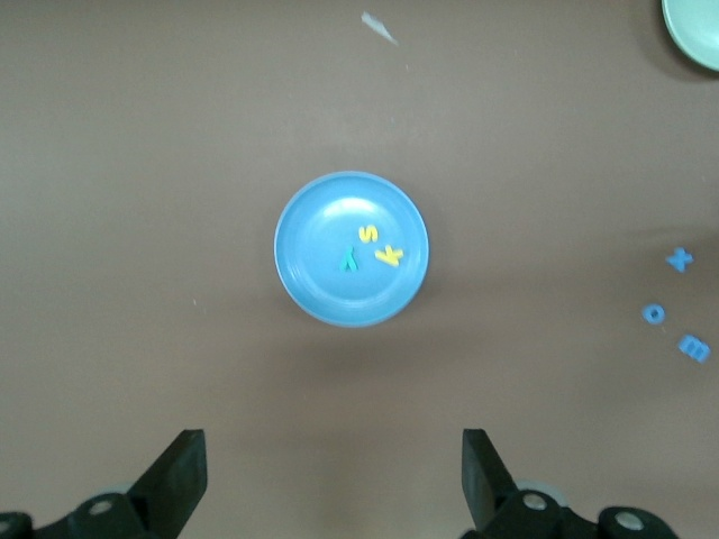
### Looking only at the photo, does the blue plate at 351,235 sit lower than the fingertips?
No.

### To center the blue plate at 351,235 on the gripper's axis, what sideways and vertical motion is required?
Left: 6 mm; up: 77 mm.

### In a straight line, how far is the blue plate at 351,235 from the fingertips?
422 mm.

